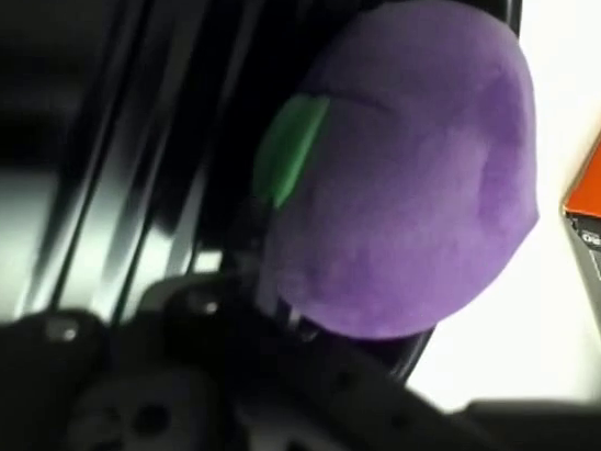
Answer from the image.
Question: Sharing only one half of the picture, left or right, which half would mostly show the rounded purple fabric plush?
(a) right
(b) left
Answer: (a) right

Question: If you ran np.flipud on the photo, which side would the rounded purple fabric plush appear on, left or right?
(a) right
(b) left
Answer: (a) right

